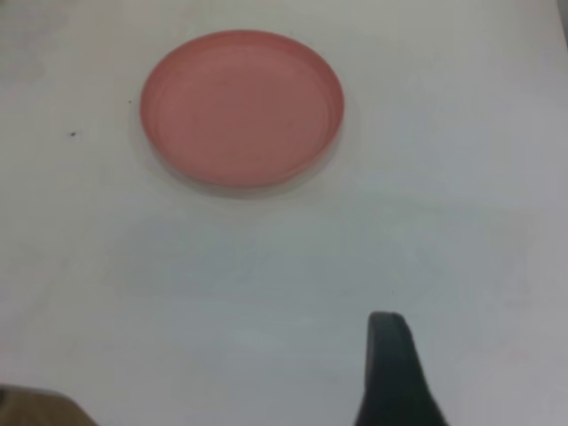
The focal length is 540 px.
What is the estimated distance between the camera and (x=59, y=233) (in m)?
0.49

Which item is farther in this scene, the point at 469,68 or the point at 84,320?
the point at 469,68

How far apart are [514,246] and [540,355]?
0.329 feet

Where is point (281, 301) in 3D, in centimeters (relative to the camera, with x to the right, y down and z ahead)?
(0.2, 7.1, 45.7)

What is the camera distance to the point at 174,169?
1.729 feet

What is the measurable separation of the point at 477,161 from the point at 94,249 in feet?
1.23

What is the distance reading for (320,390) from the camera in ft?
1.38

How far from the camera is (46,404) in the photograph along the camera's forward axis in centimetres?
40.8

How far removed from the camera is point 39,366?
42.4 cm

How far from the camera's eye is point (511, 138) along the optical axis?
0.56m

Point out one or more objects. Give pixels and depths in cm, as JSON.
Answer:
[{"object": "pink plate", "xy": [241, 106], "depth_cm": 56.2}]

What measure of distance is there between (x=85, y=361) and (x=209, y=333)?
9.8 centimetres

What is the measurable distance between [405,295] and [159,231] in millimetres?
225

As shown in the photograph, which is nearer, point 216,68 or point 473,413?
point 473,413

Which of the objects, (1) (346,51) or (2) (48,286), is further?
(1) (346,51)

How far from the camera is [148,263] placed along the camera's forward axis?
47.4cm

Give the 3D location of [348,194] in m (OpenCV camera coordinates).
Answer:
(0.066, -0.022, 0.517)

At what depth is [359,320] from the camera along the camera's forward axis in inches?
17.72
